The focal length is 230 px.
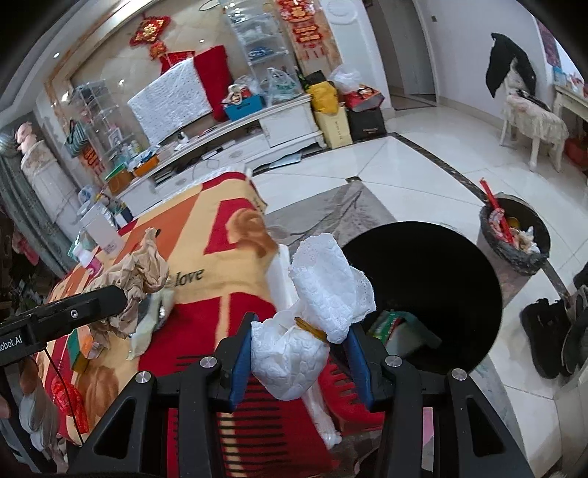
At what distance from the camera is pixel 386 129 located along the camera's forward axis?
171.4 centimetres

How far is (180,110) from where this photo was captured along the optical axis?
60.17 inches

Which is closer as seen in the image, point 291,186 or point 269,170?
point 291,186

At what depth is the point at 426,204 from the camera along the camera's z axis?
3.093 feet

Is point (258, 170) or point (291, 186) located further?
point (258, 170)

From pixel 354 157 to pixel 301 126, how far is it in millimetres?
496

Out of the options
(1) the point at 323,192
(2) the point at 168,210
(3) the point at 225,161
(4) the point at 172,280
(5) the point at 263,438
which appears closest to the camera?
(5) the point at 263,438

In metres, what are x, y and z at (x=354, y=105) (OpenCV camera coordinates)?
(0.456, -1.210, 1.424)

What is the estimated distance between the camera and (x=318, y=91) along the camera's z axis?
131.8 cm

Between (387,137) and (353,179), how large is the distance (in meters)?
0.761

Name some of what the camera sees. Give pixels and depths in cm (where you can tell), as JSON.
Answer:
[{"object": "wad", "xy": [136, 279], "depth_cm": 12.0}, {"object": "yellow band", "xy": [311, 327]}, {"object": "green-and-red packet", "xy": [390, 324], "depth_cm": 27.9}]

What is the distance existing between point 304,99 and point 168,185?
1346 mm

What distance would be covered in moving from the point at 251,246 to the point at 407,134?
6.310ft

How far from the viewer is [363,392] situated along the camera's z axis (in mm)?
71

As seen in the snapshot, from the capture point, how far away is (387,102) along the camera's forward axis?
1.771m

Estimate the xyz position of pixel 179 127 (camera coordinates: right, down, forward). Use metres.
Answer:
(-1.076, -1.240, 1.636)

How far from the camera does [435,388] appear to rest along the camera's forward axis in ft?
0.198

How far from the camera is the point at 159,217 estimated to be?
0.502m
